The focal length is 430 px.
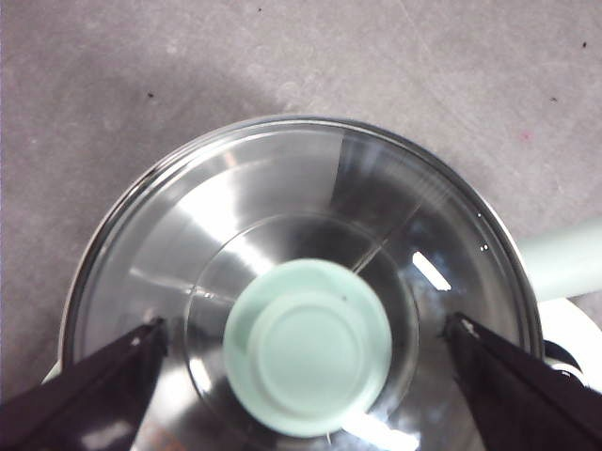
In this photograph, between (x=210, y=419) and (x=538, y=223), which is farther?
(x=538, y=223)

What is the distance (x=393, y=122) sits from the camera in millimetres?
312

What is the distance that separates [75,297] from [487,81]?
0.305m

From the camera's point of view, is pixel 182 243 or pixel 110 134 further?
pixel 110 134

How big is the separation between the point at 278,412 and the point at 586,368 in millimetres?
194

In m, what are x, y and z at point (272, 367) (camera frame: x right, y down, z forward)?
(-0.009, 0.035, 0.104)

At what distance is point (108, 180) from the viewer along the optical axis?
30.0cm

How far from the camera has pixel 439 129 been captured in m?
0.313

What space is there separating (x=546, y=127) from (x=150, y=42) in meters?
0.297

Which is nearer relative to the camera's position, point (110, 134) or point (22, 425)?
point (22, 425)

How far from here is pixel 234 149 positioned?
15.6 centimetres

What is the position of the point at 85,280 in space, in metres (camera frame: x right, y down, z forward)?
(-0.074, 0.018, 0.143)

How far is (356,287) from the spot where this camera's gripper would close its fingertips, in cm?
1.8

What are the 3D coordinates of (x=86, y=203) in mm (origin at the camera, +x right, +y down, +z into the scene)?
(-153, -16, 296)

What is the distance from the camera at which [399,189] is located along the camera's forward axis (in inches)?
6.31

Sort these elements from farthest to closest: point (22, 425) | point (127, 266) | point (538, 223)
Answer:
point (538, 223)
point (127, 266)
point (22, 425)

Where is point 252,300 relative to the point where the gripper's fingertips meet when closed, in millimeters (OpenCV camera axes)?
(-17, -8, 1)

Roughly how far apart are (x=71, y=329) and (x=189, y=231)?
0.050m

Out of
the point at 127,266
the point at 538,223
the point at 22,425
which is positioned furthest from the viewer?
the point at 538,223

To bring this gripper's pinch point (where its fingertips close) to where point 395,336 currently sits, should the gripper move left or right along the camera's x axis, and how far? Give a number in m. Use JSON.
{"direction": "right", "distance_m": 0.032}

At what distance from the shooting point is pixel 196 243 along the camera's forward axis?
162 mm

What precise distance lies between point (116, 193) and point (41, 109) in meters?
0.084

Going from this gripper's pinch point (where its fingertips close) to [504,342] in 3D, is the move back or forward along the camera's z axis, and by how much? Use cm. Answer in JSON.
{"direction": "back", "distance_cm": 2.3}

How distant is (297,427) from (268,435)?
49 mm

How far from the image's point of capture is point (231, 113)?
1.017 ft

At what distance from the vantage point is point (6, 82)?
310mm

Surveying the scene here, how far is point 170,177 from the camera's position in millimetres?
151
